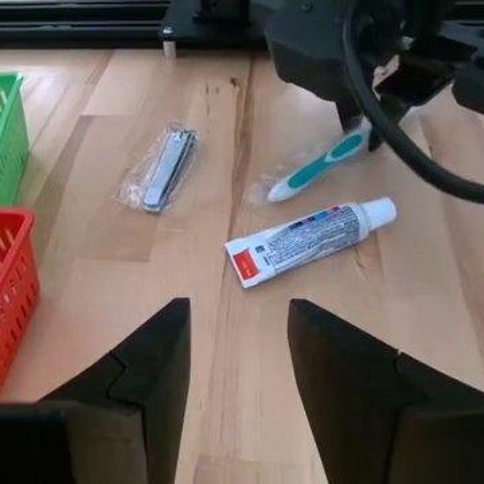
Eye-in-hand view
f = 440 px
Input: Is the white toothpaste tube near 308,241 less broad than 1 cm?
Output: no
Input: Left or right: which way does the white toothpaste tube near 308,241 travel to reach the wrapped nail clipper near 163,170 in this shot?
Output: left
